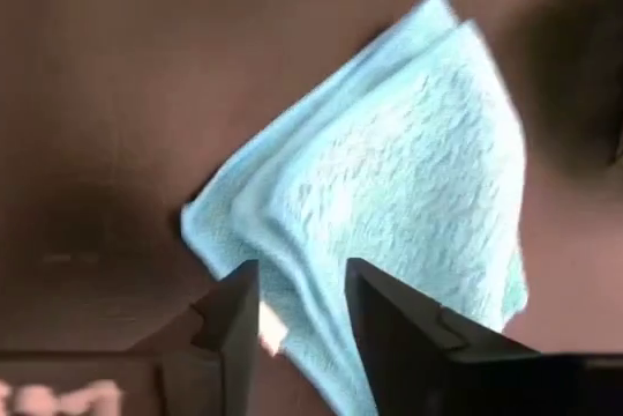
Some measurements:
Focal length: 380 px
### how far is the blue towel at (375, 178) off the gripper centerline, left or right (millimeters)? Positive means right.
+35

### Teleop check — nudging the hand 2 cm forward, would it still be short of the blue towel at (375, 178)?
yes

